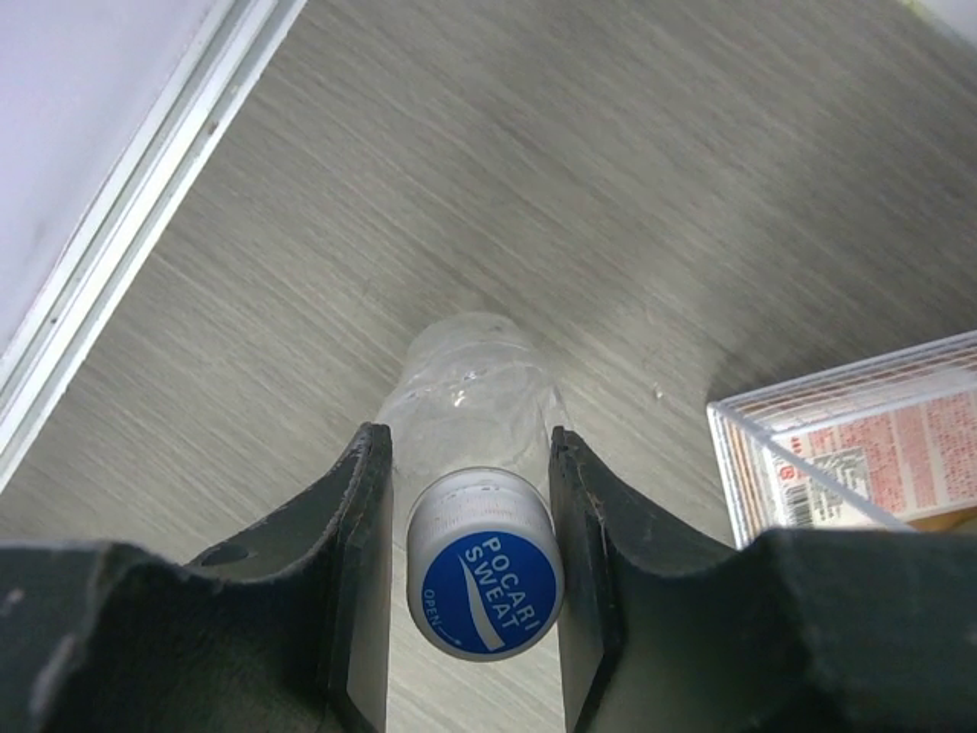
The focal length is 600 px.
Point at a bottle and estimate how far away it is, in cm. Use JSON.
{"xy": [473, 411], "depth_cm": 16.5}
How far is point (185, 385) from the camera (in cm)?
35.5
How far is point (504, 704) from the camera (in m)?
0.37
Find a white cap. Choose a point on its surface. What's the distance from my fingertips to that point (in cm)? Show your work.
Where the fingertips would meet: pixel (476, 443), depth ≈ 14.9 cm
White cap: pixel (483, 553), depth ≈ 11.0 cm
Ahead = object depth − fingertip depth = 11.0 − 14.9 = -3.9 cm
Right of the fingertips ≈ 0.2 cm
Down from the fingertips ≈ 1.5 cm
Distance = √(ahead² + right² + down²) = √((-3.9)² + 0.2² + 1.5²) = 4.2 cm
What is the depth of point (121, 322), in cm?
35.2
